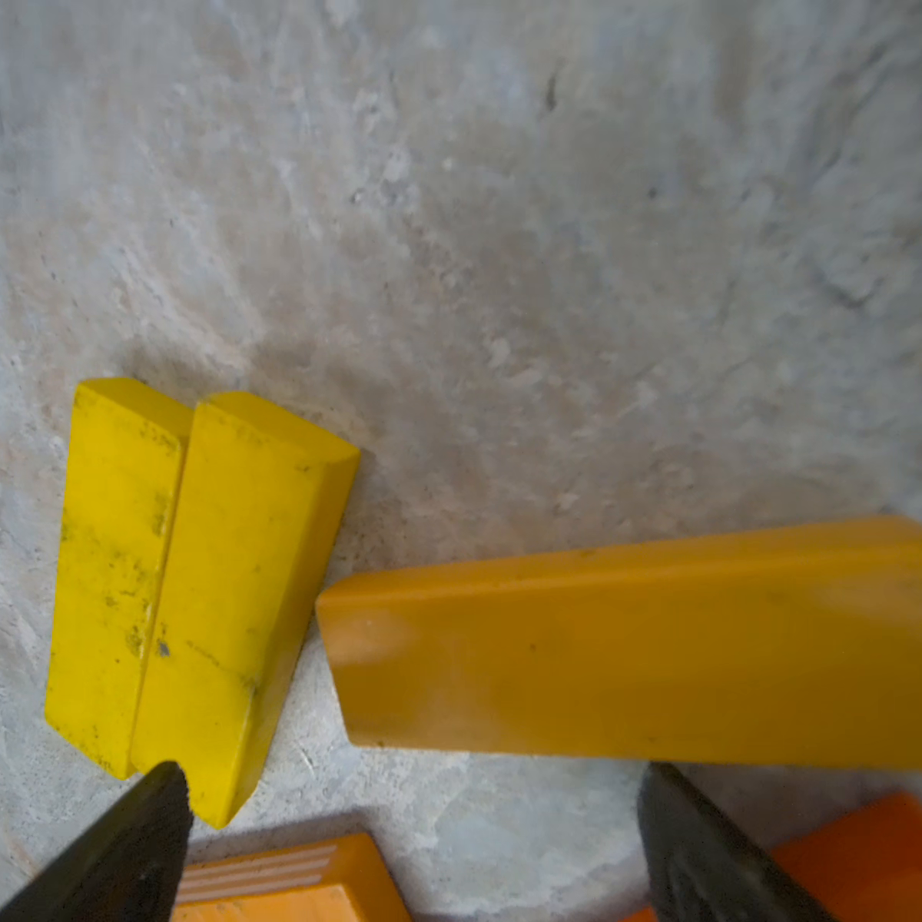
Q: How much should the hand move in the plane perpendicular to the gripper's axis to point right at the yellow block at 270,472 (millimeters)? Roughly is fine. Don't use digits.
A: twenty-five millimetres to the left and forty-eight millimetres up
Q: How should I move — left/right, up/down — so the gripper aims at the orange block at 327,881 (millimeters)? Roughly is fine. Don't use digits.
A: eighteen millimetres to the left and thirty-seven millimetres down
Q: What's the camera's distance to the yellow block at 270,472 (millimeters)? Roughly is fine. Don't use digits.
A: ninety-four millimetres
